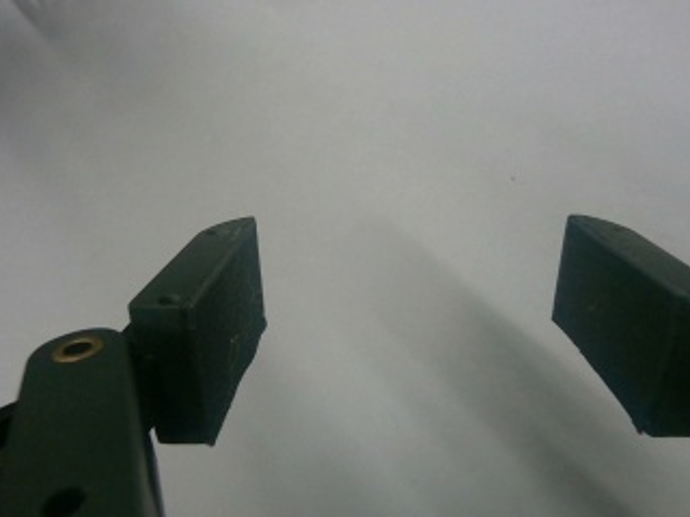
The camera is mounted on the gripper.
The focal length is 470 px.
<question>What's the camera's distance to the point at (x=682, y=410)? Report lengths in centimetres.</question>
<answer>about 6.9 cm</answer>
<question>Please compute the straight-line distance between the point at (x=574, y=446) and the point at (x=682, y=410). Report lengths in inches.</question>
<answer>about 2.0 in</answer>
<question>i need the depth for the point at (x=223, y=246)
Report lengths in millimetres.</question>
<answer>about 88 mm</answer>
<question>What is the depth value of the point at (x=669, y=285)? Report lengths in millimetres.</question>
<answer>about 67 mm</answer>
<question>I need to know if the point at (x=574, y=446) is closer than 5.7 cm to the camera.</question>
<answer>no</answer>
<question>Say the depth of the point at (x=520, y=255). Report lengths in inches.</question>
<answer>about 5.6 in</answer>
